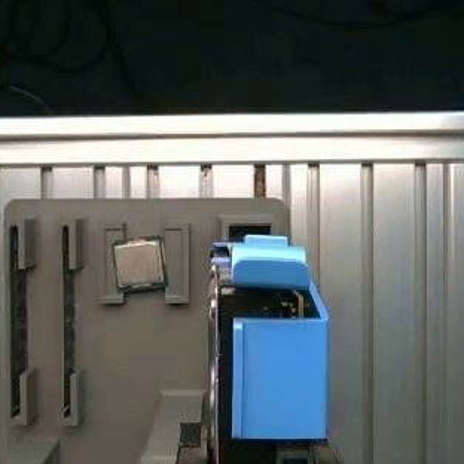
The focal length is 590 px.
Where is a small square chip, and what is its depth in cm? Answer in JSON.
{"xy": [140, 256], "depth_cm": 41.7}
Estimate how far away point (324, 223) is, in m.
0.43
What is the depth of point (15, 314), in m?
0.41
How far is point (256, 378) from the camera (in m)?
0.12
